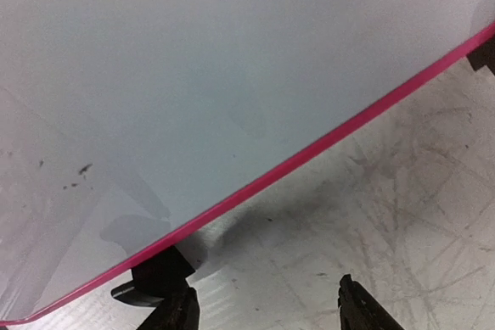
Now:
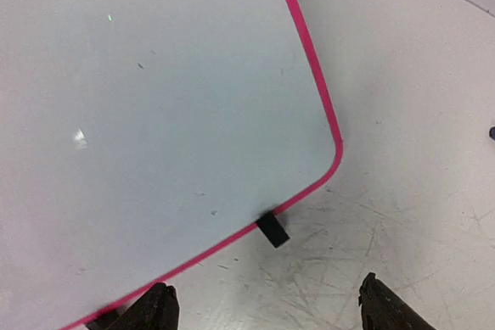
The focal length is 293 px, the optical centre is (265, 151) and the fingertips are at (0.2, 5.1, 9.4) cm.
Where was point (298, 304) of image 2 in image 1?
[381, 224]
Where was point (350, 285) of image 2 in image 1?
[465, 222]
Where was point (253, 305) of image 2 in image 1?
[306, 198]
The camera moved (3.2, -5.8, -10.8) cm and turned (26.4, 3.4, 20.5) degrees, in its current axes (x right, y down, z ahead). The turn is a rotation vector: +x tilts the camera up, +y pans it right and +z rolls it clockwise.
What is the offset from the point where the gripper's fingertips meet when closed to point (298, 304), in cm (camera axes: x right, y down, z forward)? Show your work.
Same point in image 1: (381, 224)
Lens distortion: significant, but it mostly cancels in the depth
With the camera's turn undone = (381, 224) rotated by (-26.4, -3.4, -20.5) degrees = (433, 333)
Parallax in x = 433 - 298 = 135 px
Pixels from centre = 433 - 265 = 168 px
Depth = (focal length * move right - pixels from centre * move ahead) / parallax = (293 * 3.2 - 168 * (-10.8)) / 135 = (937.6 - (-1814.4)) / 135 = 2752 / 135 = 20.4 cm
Right of the camera ≈ 2.6 cm
Down from the camera ≈ 11.9 cm
Offset = (right, down, depth) - fingertips = (2.6, 11.9, 20.4) - (0.2, 5.1, 9.4) = (2.4, 6.8, 11.0) cm
Between the fingers? no
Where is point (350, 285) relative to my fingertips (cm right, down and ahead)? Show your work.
Same point in image 1: (465, 222)
Lens distortion: too large to triangulate
Depth ≈ 20.3 cm
Right of the camera ≈ 6.5 cm
Down from the camera ≈ 10.3 cm
Offset = (right, down, depth) - fingertips = (6.5, 10.3, 20.3) - (0.2, 5.1, 9.4) = (6.3, 5.2, 10.9) cm
Between the fingers? no
